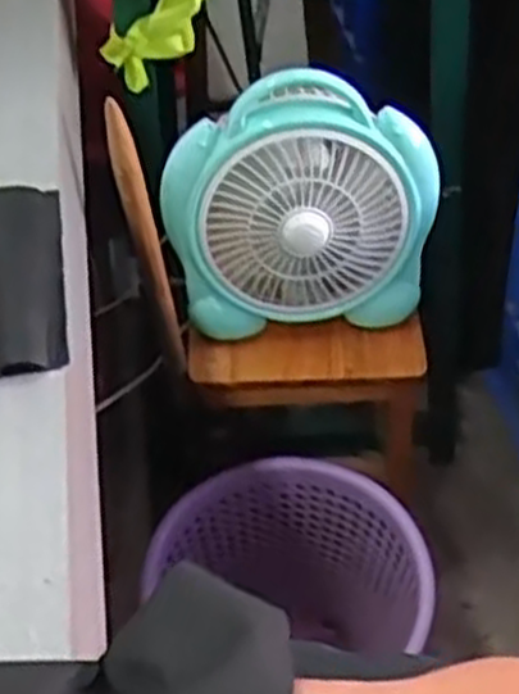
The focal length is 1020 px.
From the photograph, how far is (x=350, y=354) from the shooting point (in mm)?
963

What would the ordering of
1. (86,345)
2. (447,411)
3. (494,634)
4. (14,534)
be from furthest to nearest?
(447,411)
(494,634)
(86,345)
(14,534)

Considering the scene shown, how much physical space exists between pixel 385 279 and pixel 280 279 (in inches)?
3.82

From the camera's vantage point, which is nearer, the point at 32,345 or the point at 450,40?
the point at 32,345

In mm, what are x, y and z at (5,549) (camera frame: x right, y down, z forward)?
(-119, 96, 490)

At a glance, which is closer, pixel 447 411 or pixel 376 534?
pixel 376 534

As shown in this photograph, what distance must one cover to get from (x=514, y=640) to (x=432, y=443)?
28.2cm

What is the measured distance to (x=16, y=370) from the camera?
55.7 cm

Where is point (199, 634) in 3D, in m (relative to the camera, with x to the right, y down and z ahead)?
(-0.019, 0.089, 0.320)

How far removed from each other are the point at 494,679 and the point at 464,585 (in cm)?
94.0

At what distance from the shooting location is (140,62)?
932 mm

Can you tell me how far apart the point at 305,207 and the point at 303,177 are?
0.03 metres

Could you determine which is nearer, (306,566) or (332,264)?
(332,264)

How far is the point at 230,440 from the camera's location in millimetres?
1018

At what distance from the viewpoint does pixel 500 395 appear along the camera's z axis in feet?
4.22

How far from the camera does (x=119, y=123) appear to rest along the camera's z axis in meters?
0.75

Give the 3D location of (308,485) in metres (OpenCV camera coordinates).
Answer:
(0.050, 0.143, 1.054)

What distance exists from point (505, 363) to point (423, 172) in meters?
0.44

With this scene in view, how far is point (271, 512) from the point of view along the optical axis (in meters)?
1.08

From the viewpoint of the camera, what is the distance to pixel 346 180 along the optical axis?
0.87m

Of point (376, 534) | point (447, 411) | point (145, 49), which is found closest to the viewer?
point (145, 49)

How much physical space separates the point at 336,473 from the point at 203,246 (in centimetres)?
28.0

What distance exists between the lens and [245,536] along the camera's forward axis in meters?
1.09
